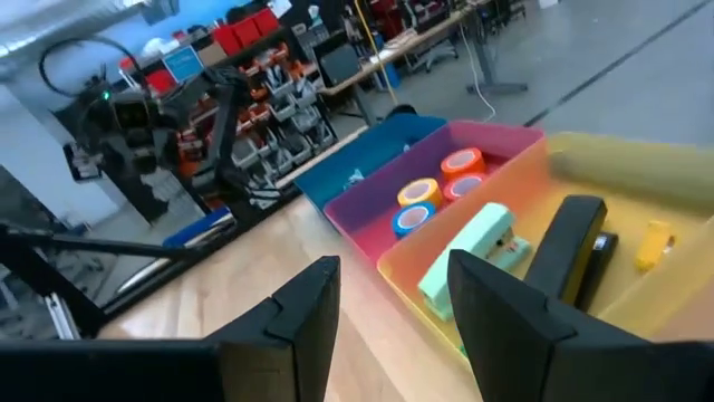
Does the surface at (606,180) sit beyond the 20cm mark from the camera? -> Yes
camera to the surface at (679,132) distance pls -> ~64.5in
